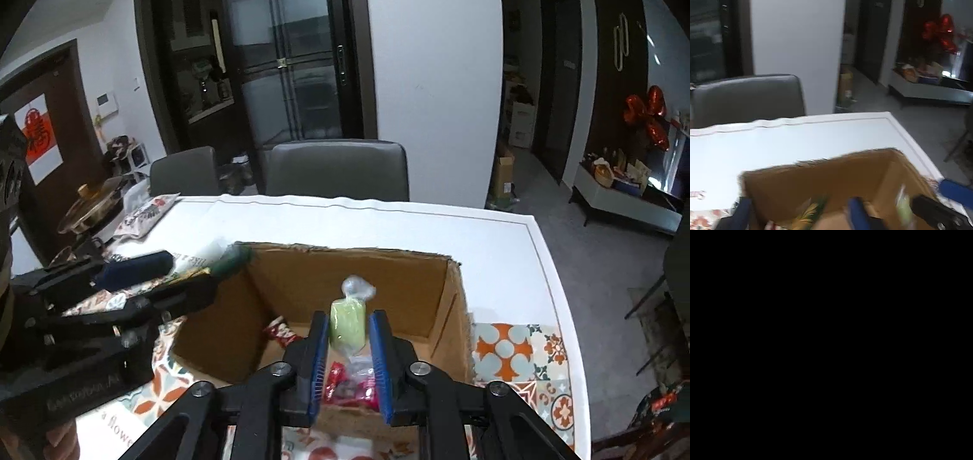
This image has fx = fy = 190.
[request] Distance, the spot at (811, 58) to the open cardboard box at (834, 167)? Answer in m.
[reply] 1.153 m
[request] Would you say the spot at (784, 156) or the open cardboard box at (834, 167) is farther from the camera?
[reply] the spot at (784, 156)
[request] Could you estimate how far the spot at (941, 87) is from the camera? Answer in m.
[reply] 2.342 m
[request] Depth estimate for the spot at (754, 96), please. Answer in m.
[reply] 0.578 m
